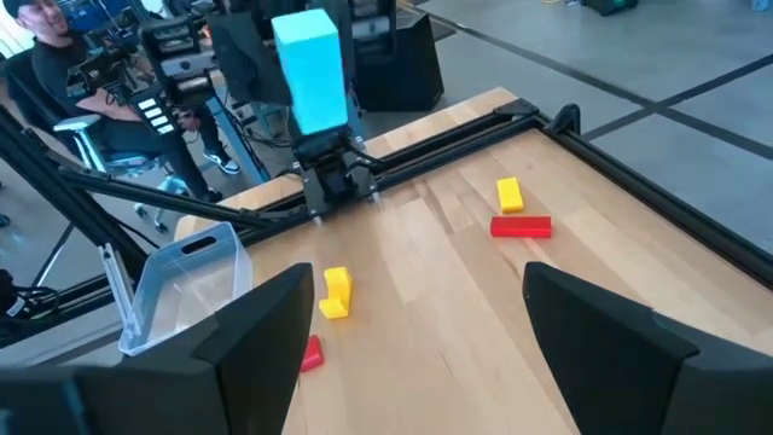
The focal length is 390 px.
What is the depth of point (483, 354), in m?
0.412
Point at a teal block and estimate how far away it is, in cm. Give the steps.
Pixel: (304, 29)
Endpoints: (285, 77), (341, 65)
Apparent span = √((341 - 285)² + (77 - 65)²) = 57 px
Real span ≈ 3.5 cm
Distance from the camera = focal length · real span / apparent span = 390 · 3.5 / 57 = 23.9 cm
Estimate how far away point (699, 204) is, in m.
1.492
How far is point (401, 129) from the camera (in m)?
0.813
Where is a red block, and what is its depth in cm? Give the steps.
Pixel: (509, 225)
Endpoints: (490, 225), (551, 227)
Apparent span = √((551 - 490)² + (227 - 225)²) = 61 px
Real span ≈ 7.6 cm
Distance from the camera = focal length · real span / apparent span = 390 · 7.6 / 61 = 48.6 cm
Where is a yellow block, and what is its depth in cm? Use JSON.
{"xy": [511, 199], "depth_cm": 55.4}
